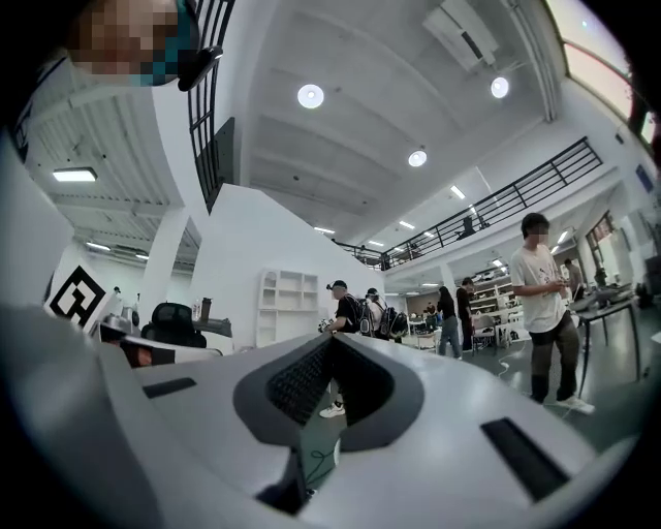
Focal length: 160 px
What's the depth to the surface at (359, 275) (cm)? Tell me briefly. The camera is 365 cm from the surface at (359, 275).
Find which of the surface at (279, 142) and the surface at (238, 144) lies farther from the camera. Tell me briefly. My answer is the surface at (279, 142).
Is the camera more than 100 cm away from the surface at (305, 329)? (Y/N) Y.
